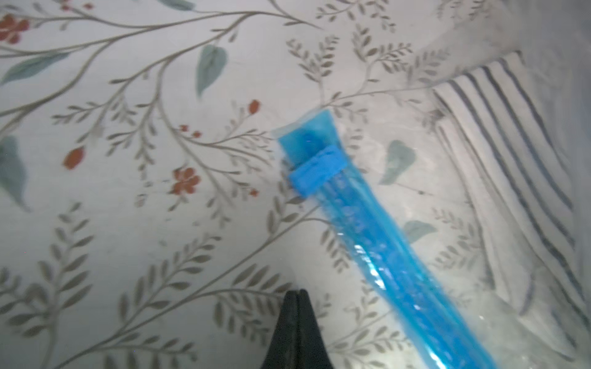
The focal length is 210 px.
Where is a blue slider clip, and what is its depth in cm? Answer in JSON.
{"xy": [329, 162], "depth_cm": 10.5}
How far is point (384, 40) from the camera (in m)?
0.14
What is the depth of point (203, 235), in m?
0.10
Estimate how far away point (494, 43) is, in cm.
15.7
